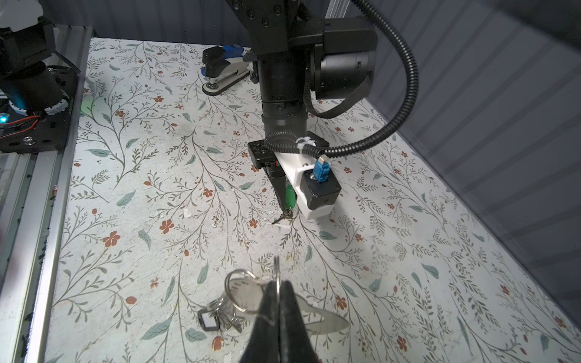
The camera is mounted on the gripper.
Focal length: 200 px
the surface at (434, 106) ↔ the surface at (37, 119) distance (meters): 0.814
the surface at (443, 62) ↔ the surface at (44, 206) distance (meters): 0.795
the surface at (135, 217) ↔ the surface at (266, 160) distance (meters): 0.201
